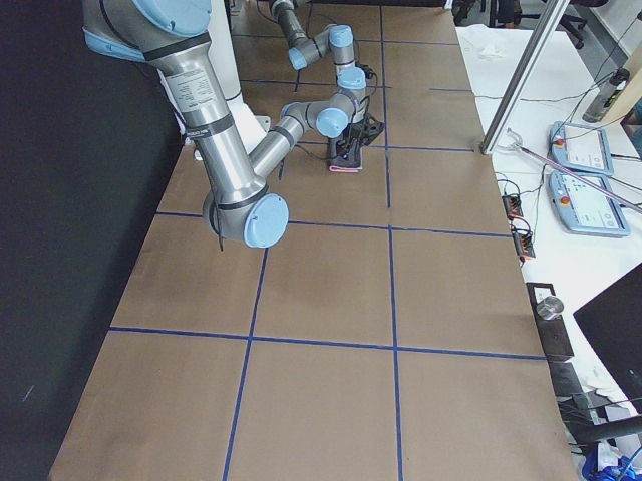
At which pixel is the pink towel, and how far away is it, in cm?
(334, 168), 139.0 cm
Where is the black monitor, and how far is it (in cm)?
(610, 323), 89.0 cm
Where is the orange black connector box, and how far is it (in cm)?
(512, 203), 137.8 cm
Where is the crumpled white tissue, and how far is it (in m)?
(489, 53), 2.037 m
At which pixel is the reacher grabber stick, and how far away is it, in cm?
(518, 145), 159.4 cm
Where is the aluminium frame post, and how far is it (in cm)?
(548, 15), 102.0 cm
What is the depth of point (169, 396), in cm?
93.5
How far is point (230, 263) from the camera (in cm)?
115.7
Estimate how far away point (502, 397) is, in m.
0.93
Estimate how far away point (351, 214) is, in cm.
126.5
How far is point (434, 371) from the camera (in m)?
0.97
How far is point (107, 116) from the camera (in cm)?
107.7
